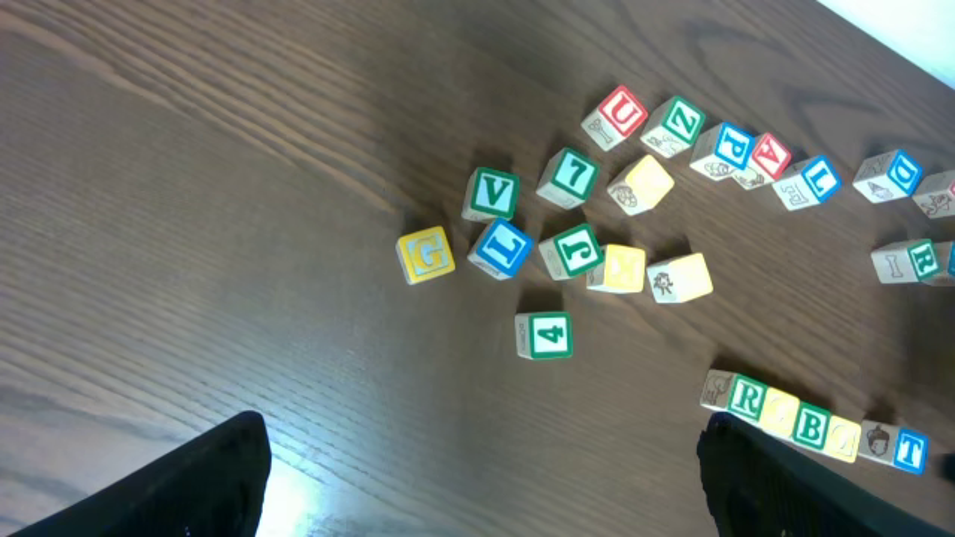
> Tap the block @ 426,260 on its right side, camera view. Does the block @ 426,260 end up closer or farther, relative to the yellow cube @ 843,434? Answer in JSON.
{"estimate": "farther"}
> Seen from the camera, does reaching the blue-lettered cube @ 502,248 from its right put the hand between the yellow cube @ 843,434 and the blue-lettered cube @ 502,248? Answer in JSON.
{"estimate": "yes"}
